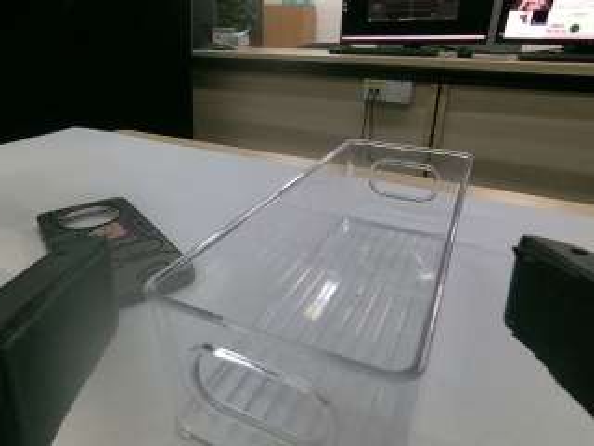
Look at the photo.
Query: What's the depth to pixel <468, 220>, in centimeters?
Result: I'd estimate 37.8 cm.
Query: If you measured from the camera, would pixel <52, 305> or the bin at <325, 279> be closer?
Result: Pixel <52, 305>, I think.
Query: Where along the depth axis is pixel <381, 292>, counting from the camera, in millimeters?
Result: Approximately 272 mm.
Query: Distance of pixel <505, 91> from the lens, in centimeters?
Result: It's about 131.8 cm away.
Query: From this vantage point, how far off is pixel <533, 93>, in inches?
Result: Roughly 50.7 in from the viewpoint.
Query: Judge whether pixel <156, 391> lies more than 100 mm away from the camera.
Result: Yes
